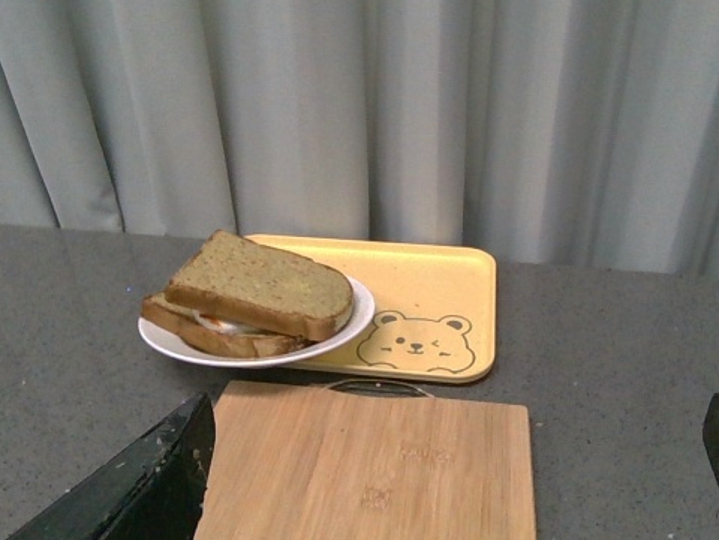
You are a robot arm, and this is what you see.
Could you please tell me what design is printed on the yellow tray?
A winking cartoon bear
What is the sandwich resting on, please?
A white plate
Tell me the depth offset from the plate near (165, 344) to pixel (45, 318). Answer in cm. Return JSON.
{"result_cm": 13.4}
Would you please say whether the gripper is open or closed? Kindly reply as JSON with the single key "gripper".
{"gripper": "open"}
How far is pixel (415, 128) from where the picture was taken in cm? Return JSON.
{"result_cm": 64.0}
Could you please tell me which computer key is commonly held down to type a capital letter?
The Shift key
